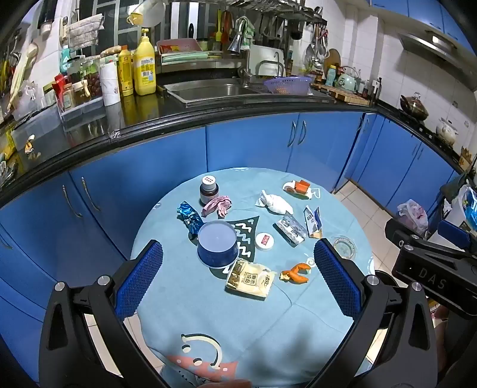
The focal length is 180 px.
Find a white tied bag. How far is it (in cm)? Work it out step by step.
Pixel: (275, 202)
Endpoints: (259, 197), (293, 211)
Size in pixels = √((293 - 259)² + (211 - 197)²) = 37 px
True size ≈ 8.9 cm
Depth = focal length × true size / size in pixels = 180 × 8.9 / 37 = 43.3 cm
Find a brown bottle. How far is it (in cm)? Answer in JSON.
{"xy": [208, 191], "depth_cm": 40.8}
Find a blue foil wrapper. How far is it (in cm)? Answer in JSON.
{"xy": [189, 218], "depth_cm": 38.4}
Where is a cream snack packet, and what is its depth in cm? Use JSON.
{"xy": [250, 279], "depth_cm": 28.8}
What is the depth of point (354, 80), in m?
1.129
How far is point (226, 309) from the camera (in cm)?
26.8
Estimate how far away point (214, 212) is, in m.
0.426
